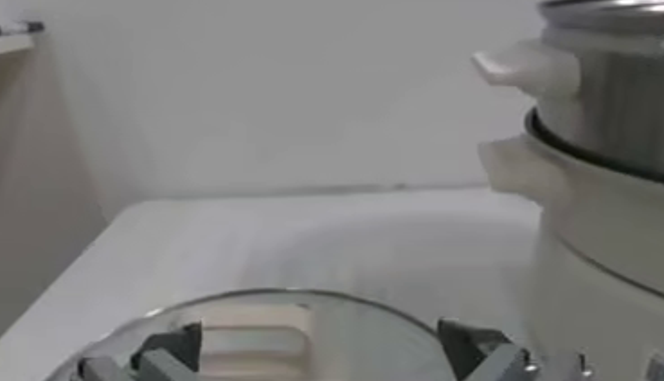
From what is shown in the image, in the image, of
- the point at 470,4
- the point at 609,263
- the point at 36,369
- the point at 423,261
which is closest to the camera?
the point at 609,263

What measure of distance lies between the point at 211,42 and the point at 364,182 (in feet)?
0.783

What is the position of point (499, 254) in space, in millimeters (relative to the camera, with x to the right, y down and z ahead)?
(148, 57, 538)

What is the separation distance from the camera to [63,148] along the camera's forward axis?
2.289 ft

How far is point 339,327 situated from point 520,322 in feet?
0.430

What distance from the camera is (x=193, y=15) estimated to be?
0.647 meters

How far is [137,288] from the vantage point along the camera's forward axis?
0.507 metres

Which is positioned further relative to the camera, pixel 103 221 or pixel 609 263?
pixel 103 221

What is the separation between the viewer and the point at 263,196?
70.3 cm

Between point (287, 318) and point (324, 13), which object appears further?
point (324, 13)

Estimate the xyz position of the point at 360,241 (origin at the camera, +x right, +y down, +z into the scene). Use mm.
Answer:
(27, 50, 578)

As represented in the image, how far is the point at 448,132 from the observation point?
0.684 m

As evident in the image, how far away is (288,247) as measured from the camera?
570 mm

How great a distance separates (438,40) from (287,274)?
0.310m

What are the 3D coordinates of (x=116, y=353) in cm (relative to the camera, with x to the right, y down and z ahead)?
(-15.4, 11.6, 41.0)

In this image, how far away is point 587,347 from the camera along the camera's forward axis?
0.334m

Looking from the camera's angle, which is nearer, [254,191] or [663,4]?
[663,4]

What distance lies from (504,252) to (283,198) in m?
0.265

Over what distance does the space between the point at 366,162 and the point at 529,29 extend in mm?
226

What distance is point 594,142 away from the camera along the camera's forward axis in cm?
30.5

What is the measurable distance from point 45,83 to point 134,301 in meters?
0.334

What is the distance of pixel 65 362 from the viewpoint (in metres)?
0.405

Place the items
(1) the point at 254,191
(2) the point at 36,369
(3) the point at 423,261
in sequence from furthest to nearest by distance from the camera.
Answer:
(1) the point at 254,191
(3) the point at 423,261
(2) the point at 36,369
